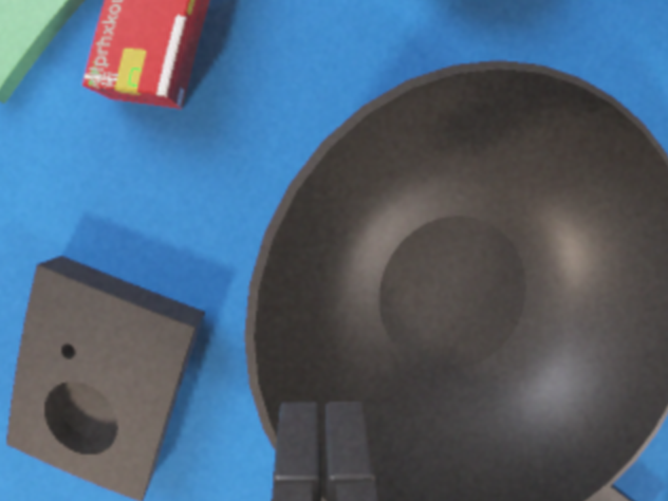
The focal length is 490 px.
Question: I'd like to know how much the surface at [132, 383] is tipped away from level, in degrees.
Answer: roughly 0 deg

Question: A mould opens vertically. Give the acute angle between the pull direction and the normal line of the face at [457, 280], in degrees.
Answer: roughly 0 deg

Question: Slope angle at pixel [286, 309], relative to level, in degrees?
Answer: roughly 60 deg

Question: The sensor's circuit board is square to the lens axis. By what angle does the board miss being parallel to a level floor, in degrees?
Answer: roughly 9 deg

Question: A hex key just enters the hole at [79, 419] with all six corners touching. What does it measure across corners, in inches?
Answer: roughly 1.5 in

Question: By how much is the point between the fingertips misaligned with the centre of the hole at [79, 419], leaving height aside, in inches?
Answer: roughly 4.4 in

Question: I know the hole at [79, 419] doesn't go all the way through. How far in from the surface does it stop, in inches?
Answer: roughly 0.6 in

